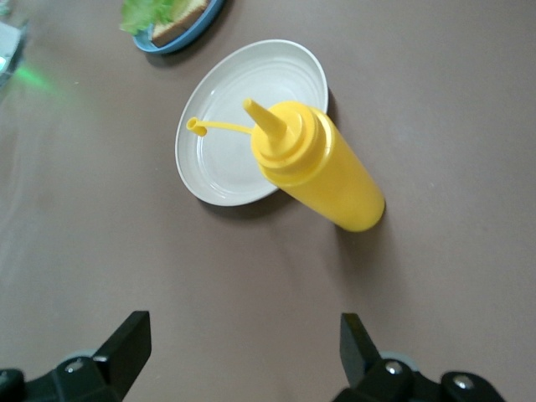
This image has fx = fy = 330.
the bottle at (302,154) horizontal side vs hand ... Right.
Cam-frame fingertip up/down to face the bottle at (302,154) ... Up.
the bottle at (302,154) distance to camera ... 157mm.
